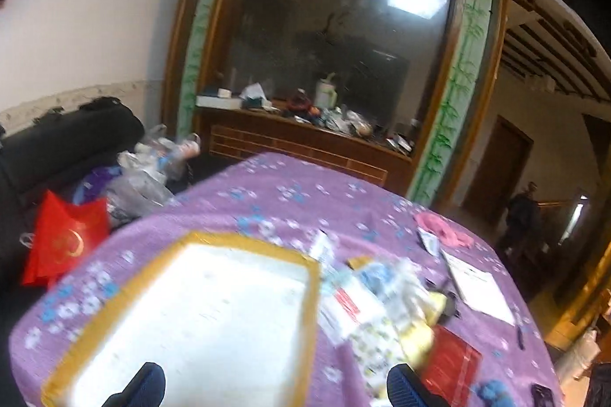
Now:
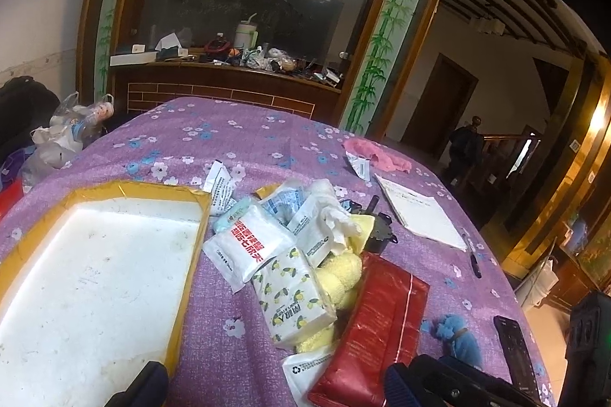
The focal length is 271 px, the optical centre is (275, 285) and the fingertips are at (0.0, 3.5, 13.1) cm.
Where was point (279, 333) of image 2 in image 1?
[370, 382]
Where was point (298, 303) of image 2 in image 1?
[387, 360]
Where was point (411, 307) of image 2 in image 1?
[466, 370]
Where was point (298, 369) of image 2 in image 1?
out of view
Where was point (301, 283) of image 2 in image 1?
[390, 345]
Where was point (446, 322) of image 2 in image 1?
[490, 385]
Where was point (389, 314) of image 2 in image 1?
[450, 375]
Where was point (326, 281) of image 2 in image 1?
[407, 345]
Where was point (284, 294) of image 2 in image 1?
[376, 352]
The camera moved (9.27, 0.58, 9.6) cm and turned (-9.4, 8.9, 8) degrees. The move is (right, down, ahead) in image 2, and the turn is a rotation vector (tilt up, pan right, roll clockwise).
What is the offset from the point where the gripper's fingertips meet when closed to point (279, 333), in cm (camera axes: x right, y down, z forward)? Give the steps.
Match in image 1: (370, 382)
Lens distortion: too large to triangulate
Depth ≈ 21.7 cm
Right of the camera = (x - centre x) · depth / focal length = (279 - 275) · 21.7 / 271 = 0.3 cm
Down from the camera = (y - centre y) · depth / focal length = (333 - 285) · 21.7 / 271 = 3.8 cm
From the fingertips = (right, down, depth) - fingertips = (0.3, 3.8, 21.7) - (0.0, 3.5, 13.1) = (0.3, 0.3, 8.6) cm
Would the fingertips close on that exact spot? no
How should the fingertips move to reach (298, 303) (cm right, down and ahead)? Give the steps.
Match in image 1: (387, 360)
Lens distortion: too large to triangulate
Depth ≈ 21.4 cm
Right of the camera = (x - centre x) · depth / focal length = (298 - 275) · 21.4 / 271 = 1.8 cm
Down from the camera = (y - centre y) · depth / focal length = (303 - 285) · 21.4 / 271 = 1.4 cm
From the fingertips = (right, down, depth) - fingertips = (1.8, 1.4, 21.4) - (0.0, 3.5, 13.1) = (1.8, -2.1, 8.3) cm
Would the fingertips close on that exact spot? no
